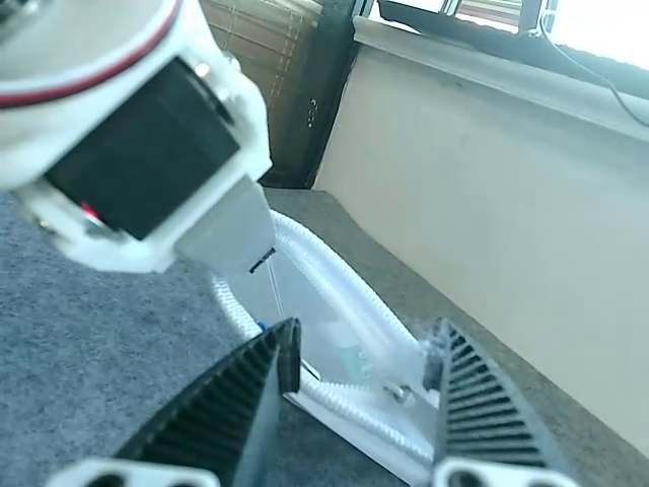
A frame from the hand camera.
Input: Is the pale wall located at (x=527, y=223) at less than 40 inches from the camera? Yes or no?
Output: Yes.
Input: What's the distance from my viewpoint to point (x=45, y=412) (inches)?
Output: ~10.0 inches.
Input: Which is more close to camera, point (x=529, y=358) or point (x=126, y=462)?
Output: Point (x=126, y=462).
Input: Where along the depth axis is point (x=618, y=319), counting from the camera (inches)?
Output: ~16.7 inches.
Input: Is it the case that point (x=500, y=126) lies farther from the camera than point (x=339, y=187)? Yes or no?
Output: No.
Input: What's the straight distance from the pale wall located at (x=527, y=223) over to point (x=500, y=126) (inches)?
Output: ~4.4 inches.
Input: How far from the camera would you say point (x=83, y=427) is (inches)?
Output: ~10.0 inches.
